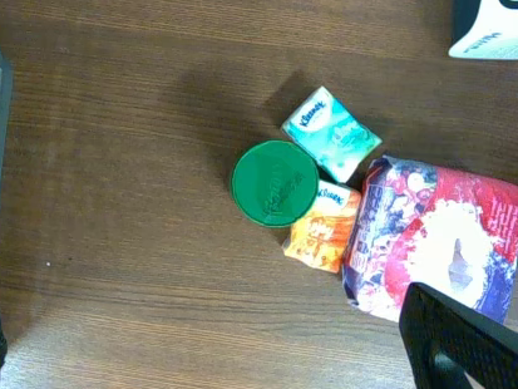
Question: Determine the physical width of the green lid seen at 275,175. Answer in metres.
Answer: 0.065

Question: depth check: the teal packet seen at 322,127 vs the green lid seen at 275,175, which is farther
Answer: teal packet

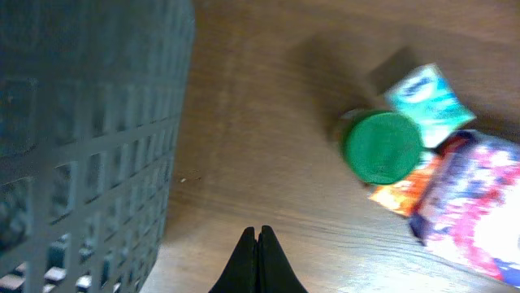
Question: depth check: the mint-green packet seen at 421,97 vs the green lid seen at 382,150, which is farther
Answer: mint-green packet

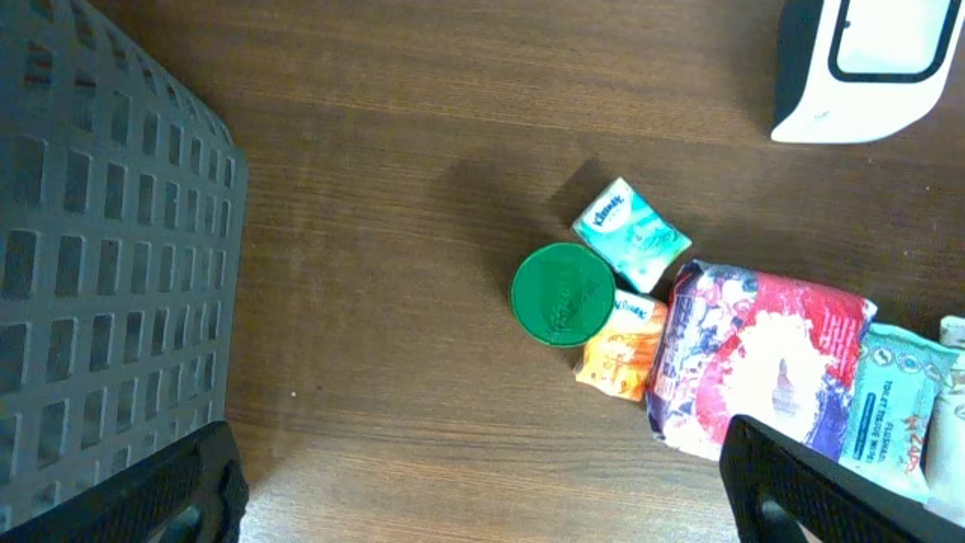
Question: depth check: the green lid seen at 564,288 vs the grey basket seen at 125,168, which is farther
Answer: green lid

